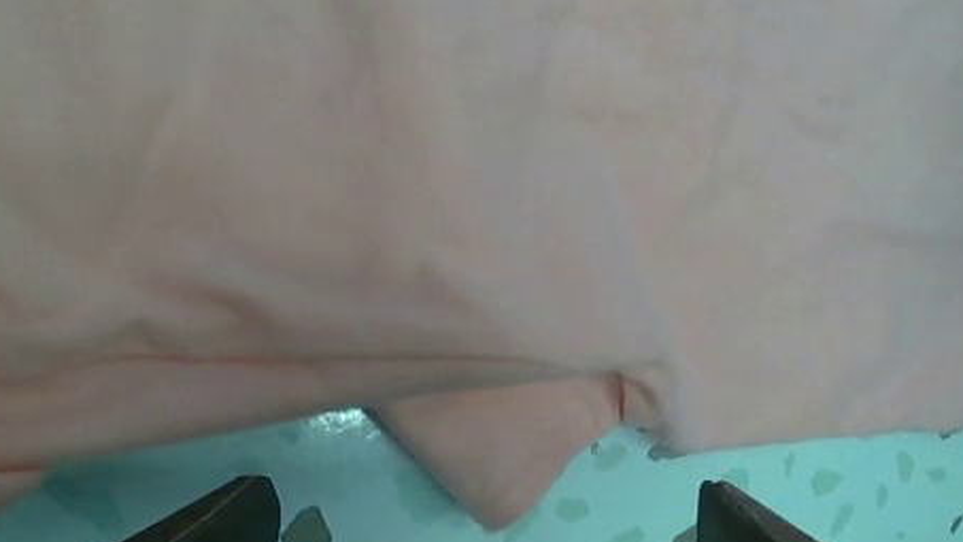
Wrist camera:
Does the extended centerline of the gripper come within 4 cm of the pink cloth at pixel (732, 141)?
No.
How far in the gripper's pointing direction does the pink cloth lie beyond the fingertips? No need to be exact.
12 cm.
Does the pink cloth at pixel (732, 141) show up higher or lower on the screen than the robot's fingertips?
Higher.
